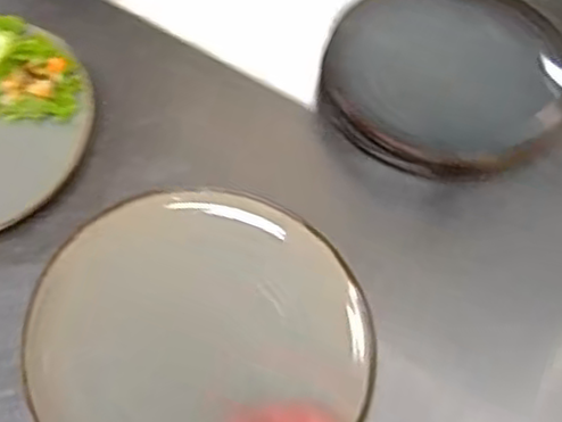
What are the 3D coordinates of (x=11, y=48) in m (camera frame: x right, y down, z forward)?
(-0.262, -0.158, 0.720)

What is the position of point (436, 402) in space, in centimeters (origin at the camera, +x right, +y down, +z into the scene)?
(11.6, 14.5, 63.5)

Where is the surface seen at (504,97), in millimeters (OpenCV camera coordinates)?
(199, -104, 728)

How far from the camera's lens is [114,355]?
0.609m

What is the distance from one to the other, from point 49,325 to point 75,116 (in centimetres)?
20.3

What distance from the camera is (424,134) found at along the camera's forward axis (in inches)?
28.85

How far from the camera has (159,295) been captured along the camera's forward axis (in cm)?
63.5

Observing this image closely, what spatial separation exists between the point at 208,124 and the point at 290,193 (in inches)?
4.09

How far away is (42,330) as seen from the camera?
0.601 m

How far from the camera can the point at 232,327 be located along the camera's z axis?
63.0 centimetres

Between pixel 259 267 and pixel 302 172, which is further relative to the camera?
pixel 302 172

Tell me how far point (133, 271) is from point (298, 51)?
45.8 centimetres

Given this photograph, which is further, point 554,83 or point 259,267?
point 554,83

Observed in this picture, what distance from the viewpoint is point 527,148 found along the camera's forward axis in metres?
0.723

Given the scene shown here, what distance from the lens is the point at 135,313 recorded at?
2.055ft

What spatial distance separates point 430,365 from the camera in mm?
648

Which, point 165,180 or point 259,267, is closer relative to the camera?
point 259,267

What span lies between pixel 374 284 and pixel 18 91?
36.9 cm

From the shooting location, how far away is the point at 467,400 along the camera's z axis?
632 millimetres

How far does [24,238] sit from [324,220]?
267 millimetres

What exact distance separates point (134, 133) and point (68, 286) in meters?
0.175
